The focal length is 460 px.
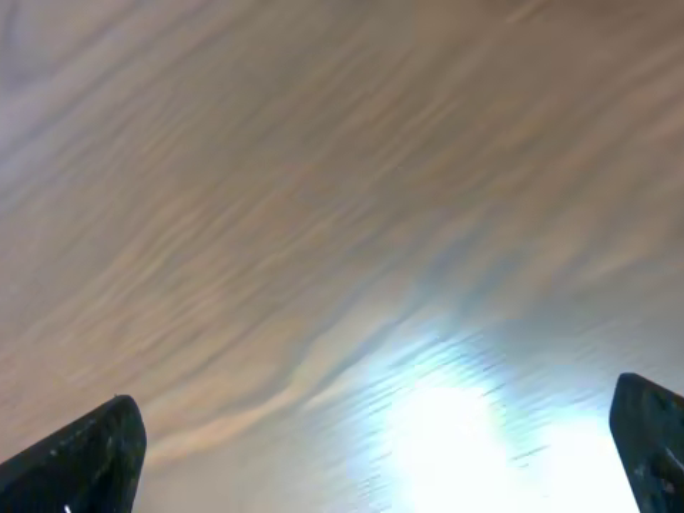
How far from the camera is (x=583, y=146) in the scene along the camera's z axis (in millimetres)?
197

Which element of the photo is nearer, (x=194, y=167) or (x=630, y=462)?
(x=630, y=462)

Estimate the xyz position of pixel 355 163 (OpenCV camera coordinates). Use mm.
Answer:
(7, -46, 230)

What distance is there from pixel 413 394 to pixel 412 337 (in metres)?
0.033

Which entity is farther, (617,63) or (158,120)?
(158,120)

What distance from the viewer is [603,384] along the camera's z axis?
0.216 m

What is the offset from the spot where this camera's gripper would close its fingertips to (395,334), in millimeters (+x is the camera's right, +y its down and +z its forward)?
(24, 7, 149)

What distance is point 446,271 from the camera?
0.228m

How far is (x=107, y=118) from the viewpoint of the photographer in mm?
267

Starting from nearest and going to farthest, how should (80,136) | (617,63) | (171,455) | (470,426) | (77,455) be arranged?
(77,455) < (617,63) < (470,426) < (80,136) < (171,455)

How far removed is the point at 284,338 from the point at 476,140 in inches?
5.85

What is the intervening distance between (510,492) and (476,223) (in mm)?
148

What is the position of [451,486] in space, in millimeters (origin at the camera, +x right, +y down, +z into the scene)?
(61, 128, 254)

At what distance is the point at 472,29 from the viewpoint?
0.200 metres

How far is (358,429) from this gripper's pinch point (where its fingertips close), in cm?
18.1

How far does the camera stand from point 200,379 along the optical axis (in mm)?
291

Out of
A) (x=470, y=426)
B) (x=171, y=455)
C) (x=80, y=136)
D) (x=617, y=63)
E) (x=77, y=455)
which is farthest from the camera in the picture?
(x=171, y=455)

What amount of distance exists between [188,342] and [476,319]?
0.172m

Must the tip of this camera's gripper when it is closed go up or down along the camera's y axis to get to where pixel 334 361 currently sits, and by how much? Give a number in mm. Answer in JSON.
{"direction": "down", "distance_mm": 24}

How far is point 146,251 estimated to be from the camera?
28.1cm

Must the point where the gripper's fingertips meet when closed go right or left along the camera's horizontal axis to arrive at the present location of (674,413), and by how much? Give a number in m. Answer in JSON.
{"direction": "right", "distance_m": 0.051}

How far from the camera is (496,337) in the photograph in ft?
0.746

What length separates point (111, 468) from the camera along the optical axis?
8.5 cm

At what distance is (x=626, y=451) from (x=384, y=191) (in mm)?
162

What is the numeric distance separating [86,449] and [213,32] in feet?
0.712

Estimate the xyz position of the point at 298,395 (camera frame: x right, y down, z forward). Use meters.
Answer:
(-0.025, 0.081, 0.271)

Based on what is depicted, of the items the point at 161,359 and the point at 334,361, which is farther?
the point at 161,359
